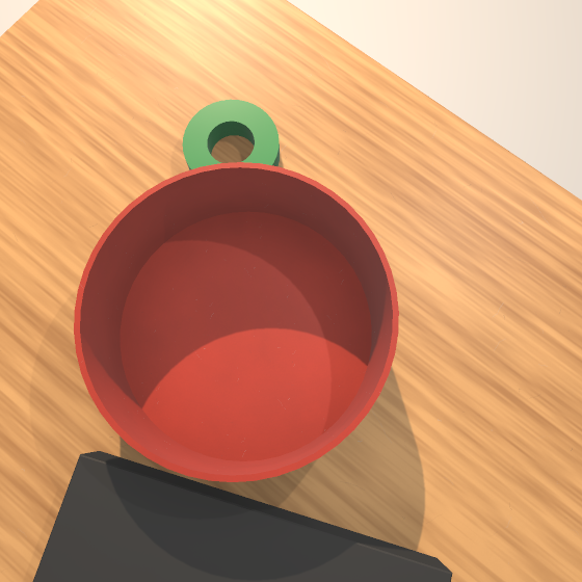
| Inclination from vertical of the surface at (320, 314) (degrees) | 90 |
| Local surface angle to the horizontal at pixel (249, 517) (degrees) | 1 |
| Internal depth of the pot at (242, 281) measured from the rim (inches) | 2.5 |
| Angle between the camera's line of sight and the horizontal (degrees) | 77 |
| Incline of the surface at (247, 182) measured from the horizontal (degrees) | 89 |
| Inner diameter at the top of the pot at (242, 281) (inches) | 6.5 |
